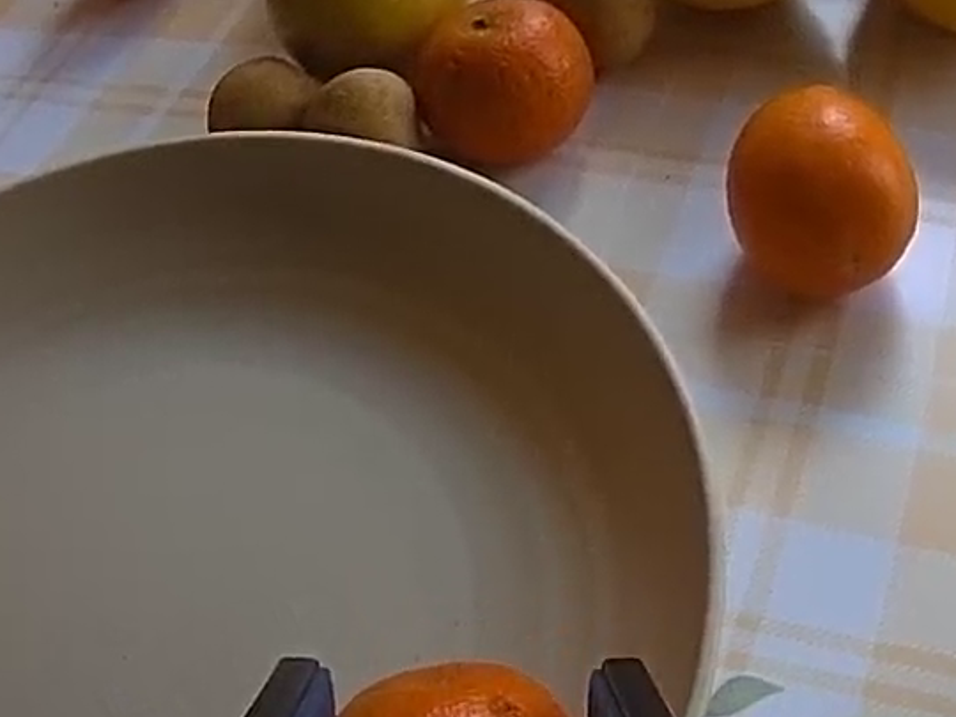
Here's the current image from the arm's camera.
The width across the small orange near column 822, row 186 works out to 35 millimetres.
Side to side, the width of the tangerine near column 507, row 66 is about 37 millimetres.
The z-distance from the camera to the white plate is 251 millimetres.
